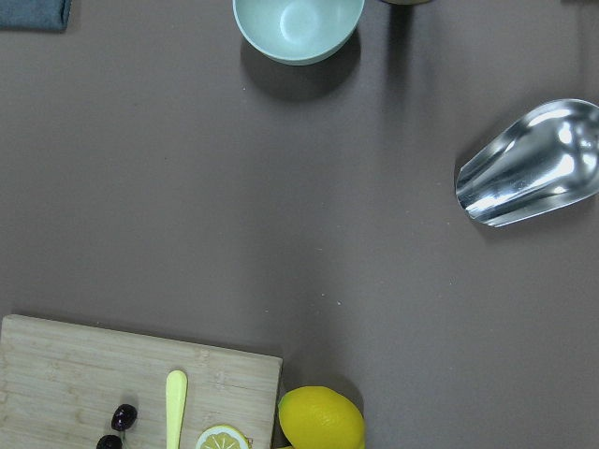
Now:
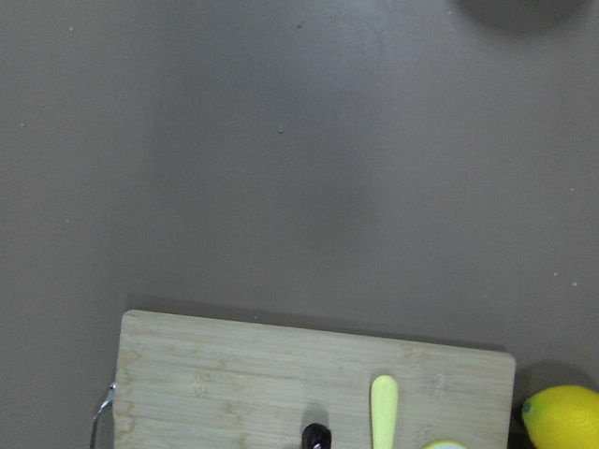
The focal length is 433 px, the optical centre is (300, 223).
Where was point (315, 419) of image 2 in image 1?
[128, 401]
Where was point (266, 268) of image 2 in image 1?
[105, 286]
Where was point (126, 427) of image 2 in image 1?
[2, 399]
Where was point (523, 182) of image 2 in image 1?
[298, 221]
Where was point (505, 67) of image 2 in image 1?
[285, 130]
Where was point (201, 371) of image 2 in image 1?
[52, 361]
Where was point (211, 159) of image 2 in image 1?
[70, 204]
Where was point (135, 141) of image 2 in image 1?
[21, 192]
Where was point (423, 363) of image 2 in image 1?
[208, 362]
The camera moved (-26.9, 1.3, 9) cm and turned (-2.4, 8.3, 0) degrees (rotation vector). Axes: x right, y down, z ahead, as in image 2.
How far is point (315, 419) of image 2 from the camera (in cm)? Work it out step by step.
In image 1: (128, 401)
Lens distortion: small
Without the rotation = (128, 401) rotated by (2.4, -8.3, 0) degrees = (54, 392)
Disparity in x = 54 - 315 = -261 px
Pixels from centre = 54 - 300 = -246 px
Depth = (focal length * move right - pixels from centre * move ahead) / disparity = (433 * (-26.9) - (-246) * 9) / (-261) = (-11647.7 - (-2214)) / (-261) = -9433.7 / (-261) = 36.1 cm
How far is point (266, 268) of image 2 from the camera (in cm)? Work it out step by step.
In image 1: (105, 286)
Lens distortion: small
Without the rotation = (105, 286) rotated by (2.4, -8.3, 0) degrees = (25, 272)
Disparity in x = 25 - 266 = -241 px
Pixels from centre = 25 - 300 = -275 px
Depth = (focal length * move right - pixels from centre * move ahead) / disparity = (433 * (-26.9) - (-275) * 9) / (-241) = (-11647.7 - (-2475)) / (-241) = -9172.7 / (-241) = 38.1 cm
